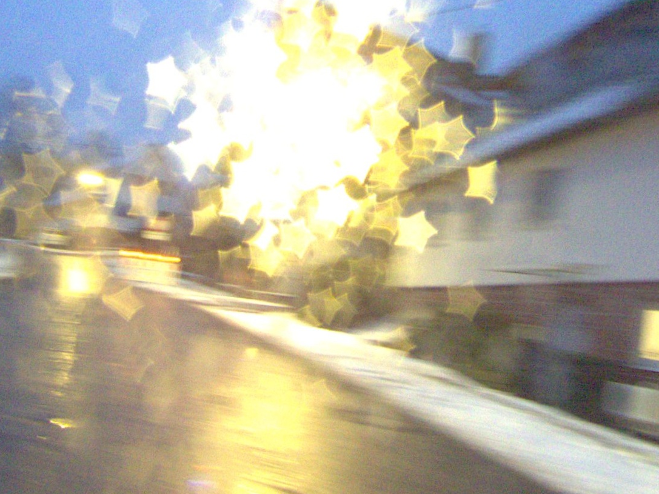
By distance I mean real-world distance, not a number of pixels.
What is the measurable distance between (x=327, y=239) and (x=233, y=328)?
9851 millimetres

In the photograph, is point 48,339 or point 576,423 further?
point 48,339

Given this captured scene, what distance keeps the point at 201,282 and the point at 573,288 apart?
20546mm

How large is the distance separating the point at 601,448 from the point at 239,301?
17.7 metres

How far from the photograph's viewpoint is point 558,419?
797 centimetres

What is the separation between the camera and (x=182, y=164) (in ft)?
86.5

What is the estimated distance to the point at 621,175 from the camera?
400 inches

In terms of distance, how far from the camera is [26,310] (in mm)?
11585

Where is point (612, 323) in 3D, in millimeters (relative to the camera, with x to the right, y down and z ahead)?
(4355, 1174, 9856)

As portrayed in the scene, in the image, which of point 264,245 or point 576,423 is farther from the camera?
point 264,245

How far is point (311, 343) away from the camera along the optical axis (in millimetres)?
12741

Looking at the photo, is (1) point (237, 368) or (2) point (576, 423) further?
(1) point (237, 368)

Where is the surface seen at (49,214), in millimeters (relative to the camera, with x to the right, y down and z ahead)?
(-32654, -3751, 66881)

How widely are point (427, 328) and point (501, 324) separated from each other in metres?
1.49

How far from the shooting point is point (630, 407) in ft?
28.5

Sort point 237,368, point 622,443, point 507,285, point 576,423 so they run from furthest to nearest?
point 507,285 → point 237,368 → point 576,423 → point 622,443

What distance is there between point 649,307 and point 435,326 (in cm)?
372

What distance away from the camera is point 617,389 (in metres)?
9.09

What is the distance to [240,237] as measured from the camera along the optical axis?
1146 inches

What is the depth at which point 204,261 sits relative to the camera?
1225 inches

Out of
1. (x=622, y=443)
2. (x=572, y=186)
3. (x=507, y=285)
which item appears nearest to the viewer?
(x=622, y=443)

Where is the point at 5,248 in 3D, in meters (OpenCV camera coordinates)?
(-15.73, 0.01, 27.47)

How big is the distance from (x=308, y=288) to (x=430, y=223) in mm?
3697
